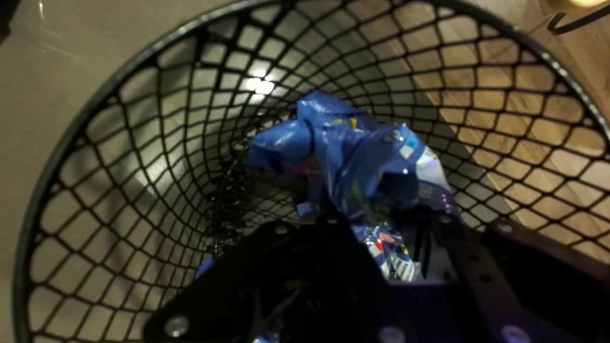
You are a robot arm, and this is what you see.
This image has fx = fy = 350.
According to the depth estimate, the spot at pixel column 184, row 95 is 7.3 inches from the camera.
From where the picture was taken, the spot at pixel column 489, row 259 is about 3.8 inches away.
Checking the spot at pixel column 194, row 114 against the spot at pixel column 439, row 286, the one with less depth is the spot at pixel column 439, row 286.
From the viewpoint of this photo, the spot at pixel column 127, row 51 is 7.1 inches away.
